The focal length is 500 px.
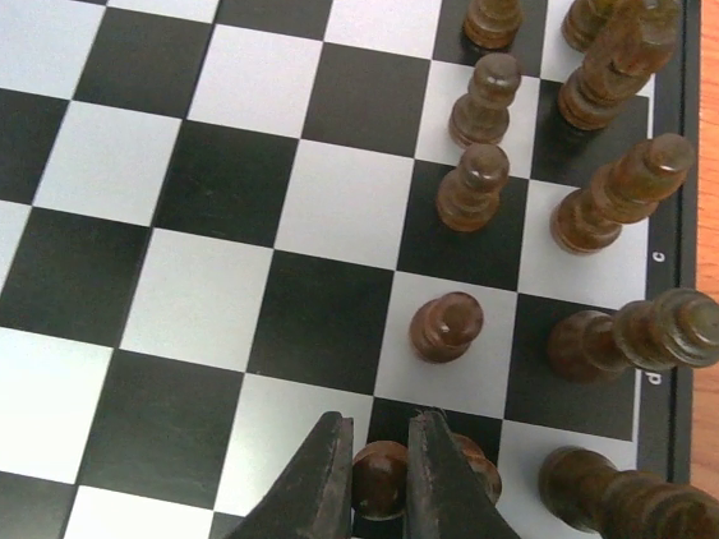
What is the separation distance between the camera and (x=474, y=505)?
59 millimetres

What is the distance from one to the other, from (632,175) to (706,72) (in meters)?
0.101

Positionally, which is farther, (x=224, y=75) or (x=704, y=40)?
(x=704, y=40)

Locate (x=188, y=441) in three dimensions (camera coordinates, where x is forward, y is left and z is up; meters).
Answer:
(0.119, 0.040, -0.041)

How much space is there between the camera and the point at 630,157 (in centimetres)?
9.5

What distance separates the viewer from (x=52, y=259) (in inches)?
5.12

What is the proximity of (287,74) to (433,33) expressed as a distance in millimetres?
44

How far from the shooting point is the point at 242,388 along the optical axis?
0.400 ft

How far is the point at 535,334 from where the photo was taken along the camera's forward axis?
4.89 inches

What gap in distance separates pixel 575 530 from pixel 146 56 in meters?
0.167

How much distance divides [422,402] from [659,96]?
0.110m

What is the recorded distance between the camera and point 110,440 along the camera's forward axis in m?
0.120

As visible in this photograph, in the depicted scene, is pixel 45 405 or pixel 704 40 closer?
pixel 45 405

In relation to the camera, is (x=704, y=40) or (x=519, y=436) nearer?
(x=519, y=436)

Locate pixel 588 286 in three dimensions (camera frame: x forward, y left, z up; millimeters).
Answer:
(127, -59, -4)

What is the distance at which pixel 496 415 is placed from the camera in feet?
0.393

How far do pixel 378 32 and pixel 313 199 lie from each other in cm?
5.5

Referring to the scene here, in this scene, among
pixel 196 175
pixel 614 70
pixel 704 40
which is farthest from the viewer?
pixel 704 40

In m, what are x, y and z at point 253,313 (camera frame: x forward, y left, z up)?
(0.126, 0.026, -0.011)

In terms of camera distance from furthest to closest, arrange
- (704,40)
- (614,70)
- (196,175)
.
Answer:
1. (704,40)
2. (196,175)
3. (614,70)

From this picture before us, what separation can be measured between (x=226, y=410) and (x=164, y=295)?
0.033m

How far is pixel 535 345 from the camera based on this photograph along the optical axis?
12.4 centimetres

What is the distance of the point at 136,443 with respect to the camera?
0.392 ft
